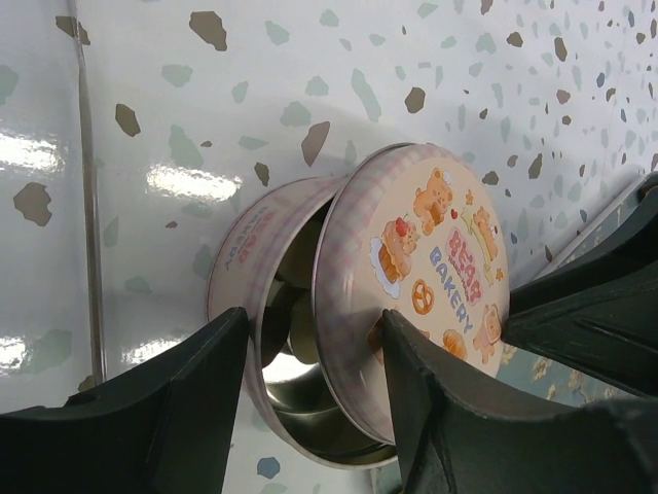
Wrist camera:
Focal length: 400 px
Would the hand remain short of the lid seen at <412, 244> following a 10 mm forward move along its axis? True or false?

True.

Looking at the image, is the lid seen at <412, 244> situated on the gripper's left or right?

right

